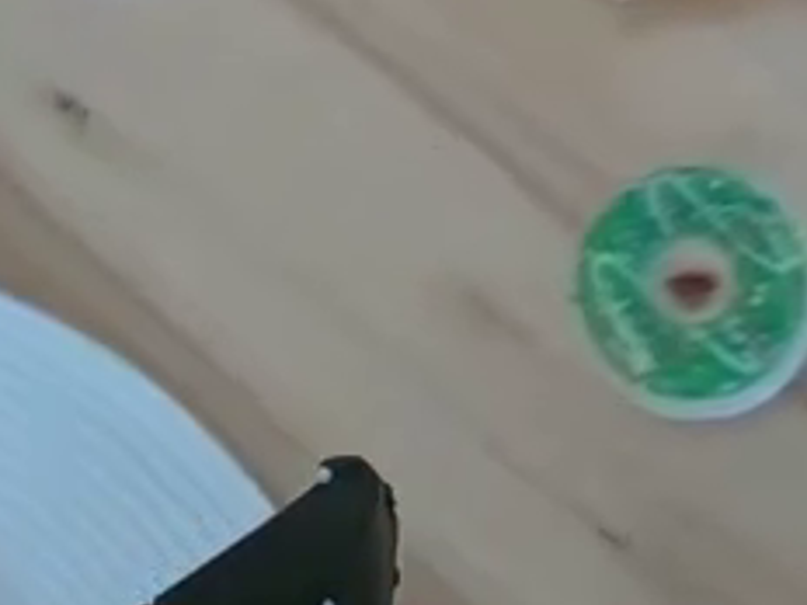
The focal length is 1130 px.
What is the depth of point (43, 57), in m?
0.285
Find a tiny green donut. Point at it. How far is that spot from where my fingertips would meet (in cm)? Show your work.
Where the fingertips would meet: pixel (625, 506), depth ≈ 10.9 cm
Tiny green donut: pixel (697, 265), depth ≈ 22.1 cm
Ahead = object depth - fingertip depth = 22.1 - 10.9 = 11.2 cm
Right of the fingertips ≈ 2.5 cm
Down from the fingertips ≈ -2.8 cm
Straight-line distance = √(ahead² + right² + down²) = √(11.2² + 2.5² + (-2.8)²) = 11.8 cm
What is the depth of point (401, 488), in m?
0.246
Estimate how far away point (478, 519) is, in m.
0.241
